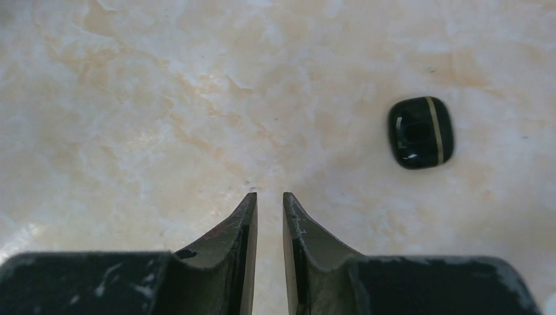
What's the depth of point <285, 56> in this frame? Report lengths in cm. 23.9
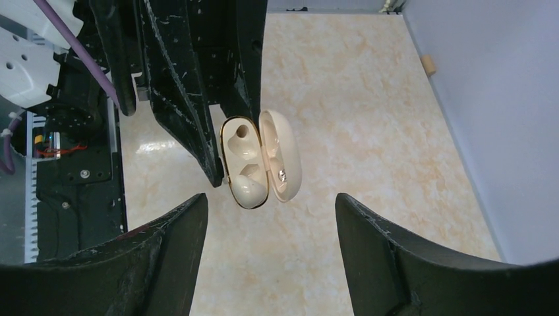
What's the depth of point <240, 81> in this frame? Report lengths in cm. 18.1
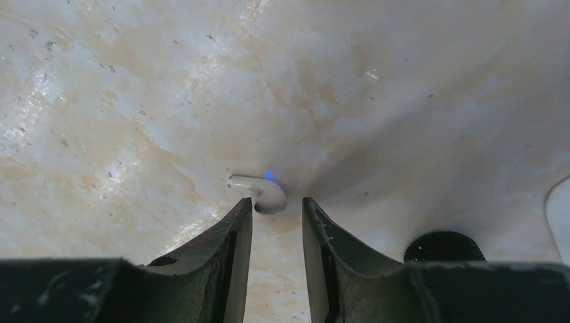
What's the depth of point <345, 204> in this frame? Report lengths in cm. 15.1
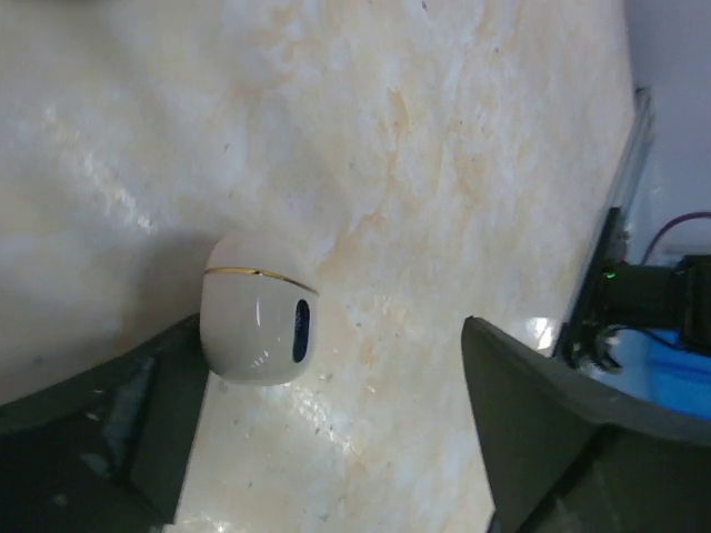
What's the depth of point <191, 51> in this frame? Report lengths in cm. 14.4
